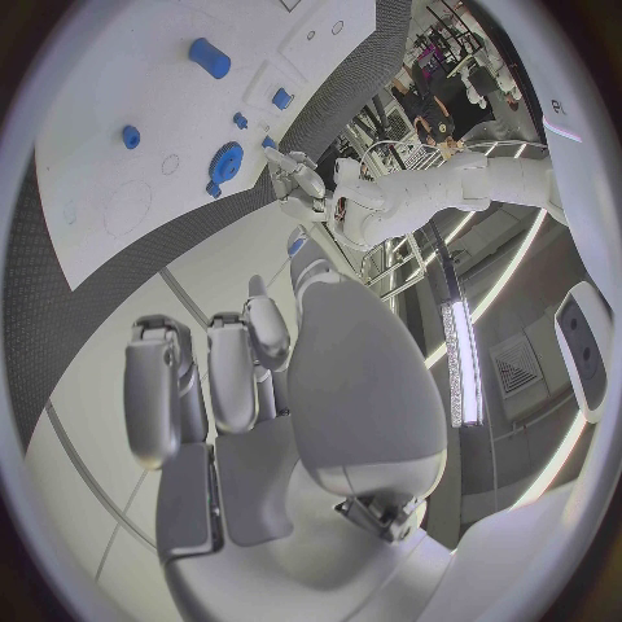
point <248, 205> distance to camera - 48.6 cm
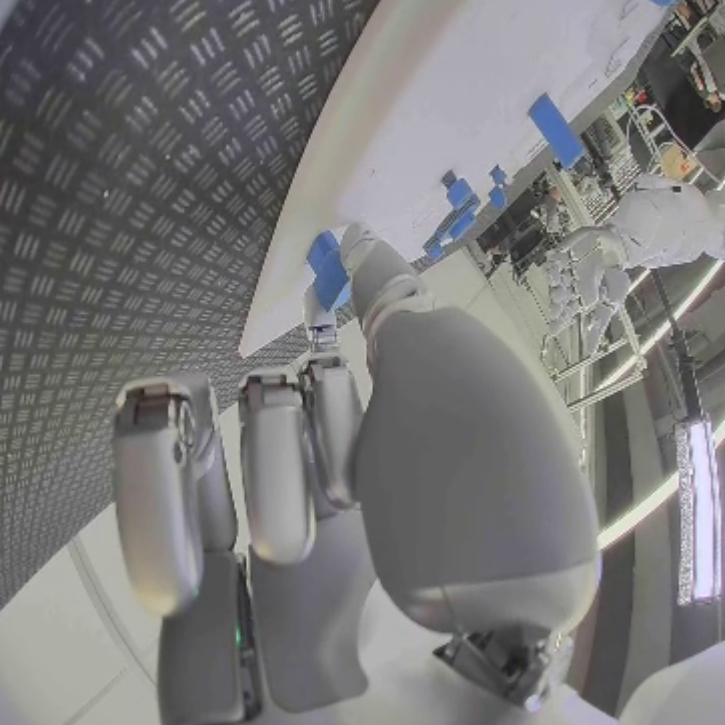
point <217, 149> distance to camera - 6.1 cm
